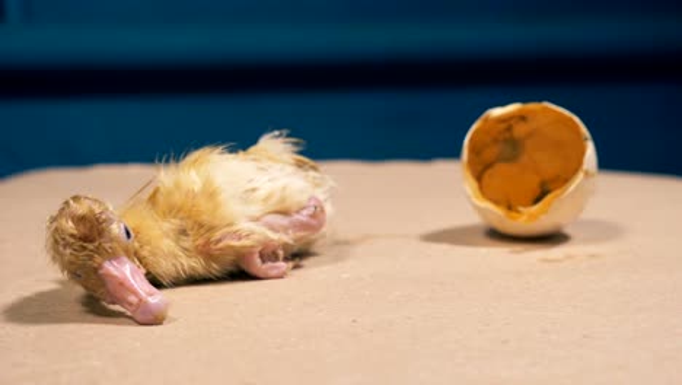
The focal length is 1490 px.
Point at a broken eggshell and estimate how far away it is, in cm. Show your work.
Position in the image: (528, 168)
Opposite edges: (515, 104), (544, 235)
Size in pixels = √((544 − 515)² + (235 − 104)²) = 134 px
Actual size ≈ 5.0 cm
Depth = focal length × actual size ÷ size in pixels = 1490 × 5.0 ÷ 134 = 55.6 cm
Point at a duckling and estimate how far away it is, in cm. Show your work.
Position in the image: (196, 225)
Opposite edges: (59, 266), (332, 184)
Size in pixels = √((332 − 59)² + (266 − 184)²) = 285 px
Actual size ≈ 9.2 cm
Depth = focal length × actual size ÷ size in pixels = 1490 × 9.2 ÷ 285 = 48.1 cm
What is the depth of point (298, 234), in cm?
49.8
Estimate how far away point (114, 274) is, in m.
0.440
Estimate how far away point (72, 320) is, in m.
0.448
